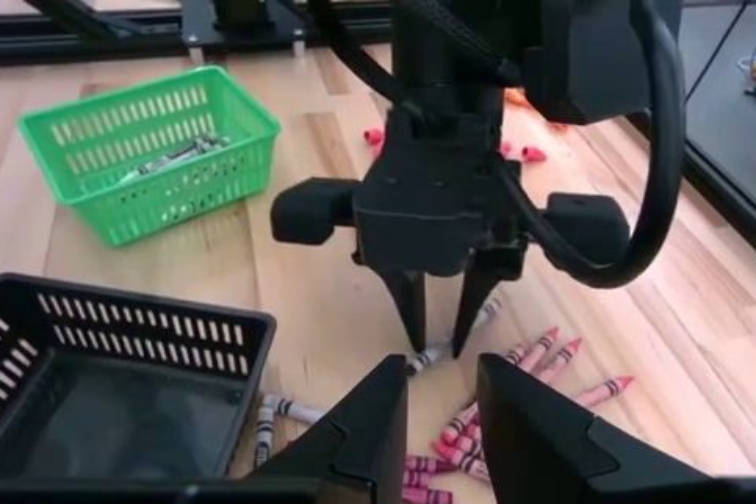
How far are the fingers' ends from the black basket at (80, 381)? 26.8 cm.
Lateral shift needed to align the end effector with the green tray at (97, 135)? Left: 24.7 cm.
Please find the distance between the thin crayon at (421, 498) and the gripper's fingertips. 17.4 cm.
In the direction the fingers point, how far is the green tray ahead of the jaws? 31.1 cm.
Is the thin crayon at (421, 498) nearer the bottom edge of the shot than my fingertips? Yes.
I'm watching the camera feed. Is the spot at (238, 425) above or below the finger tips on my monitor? Below.
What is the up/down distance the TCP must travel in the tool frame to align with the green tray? Up: 2.8 cm.
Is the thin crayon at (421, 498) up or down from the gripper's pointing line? Down.
